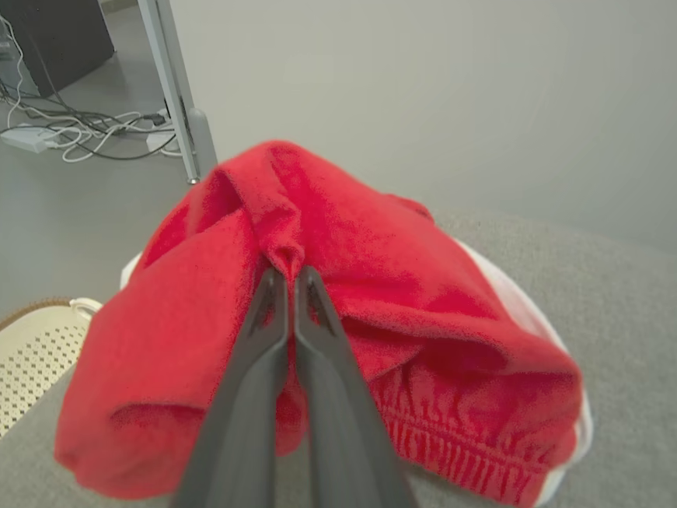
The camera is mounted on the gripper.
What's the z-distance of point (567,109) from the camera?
approx. 439 mm
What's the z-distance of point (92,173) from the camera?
approx. 936 mm
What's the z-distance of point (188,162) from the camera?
approx. 837 mm
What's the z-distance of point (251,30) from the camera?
approx. 529 mm
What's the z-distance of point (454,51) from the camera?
approx. 448 mm
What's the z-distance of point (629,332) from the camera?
approx. 192 mm
